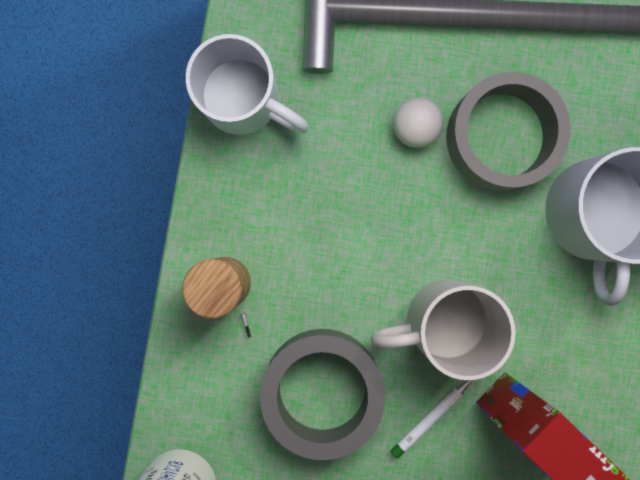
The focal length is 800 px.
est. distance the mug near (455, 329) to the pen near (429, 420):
83 millimetres.
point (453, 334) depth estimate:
711 millimetres.
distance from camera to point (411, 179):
714 millimetres.
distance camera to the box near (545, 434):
548 millimetres.
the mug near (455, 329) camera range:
711 millimetres.
